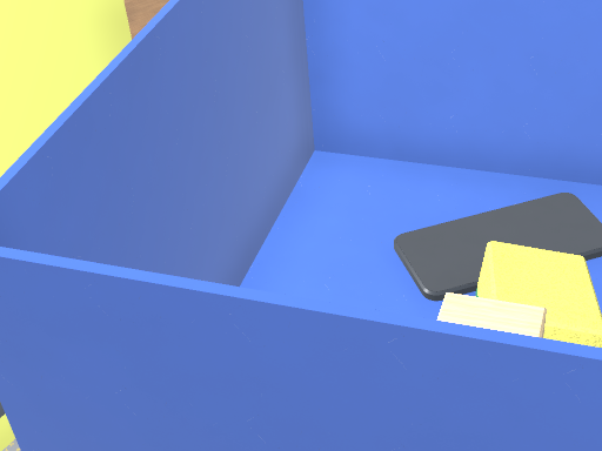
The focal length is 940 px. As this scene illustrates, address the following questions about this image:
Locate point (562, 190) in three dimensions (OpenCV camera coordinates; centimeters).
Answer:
(19.5, -2.6, 69.6)

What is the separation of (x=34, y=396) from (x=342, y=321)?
154 mm

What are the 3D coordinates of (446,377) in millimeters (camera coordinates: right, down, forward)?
(47, 49, 299)

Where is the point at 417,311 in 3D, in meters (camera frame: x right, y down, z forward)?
(0.076, 0.056, 0.606)

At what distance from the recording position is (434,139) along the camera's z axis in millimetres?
720

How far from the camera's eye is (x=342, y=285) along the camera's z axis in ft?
2.072

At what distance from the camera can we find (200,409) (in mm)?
352

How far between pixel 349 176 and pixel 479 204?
104 mm

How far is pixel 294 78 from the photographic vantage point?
689 mm

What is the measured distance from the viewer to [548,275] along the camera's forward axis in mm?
550

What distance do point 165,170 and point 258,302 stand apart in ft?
0.701

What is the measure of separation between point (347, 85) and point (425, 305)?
7.72 inches

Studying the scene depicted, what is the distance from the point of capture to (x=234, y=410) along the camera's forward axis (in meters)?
0.346

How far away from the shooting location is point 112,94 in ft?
1.440

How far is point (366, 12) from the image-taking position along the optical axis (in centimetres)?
67.2

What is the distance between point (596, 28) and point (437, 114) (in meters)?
0.132

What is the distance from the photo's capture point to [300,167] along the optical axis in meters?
0.733
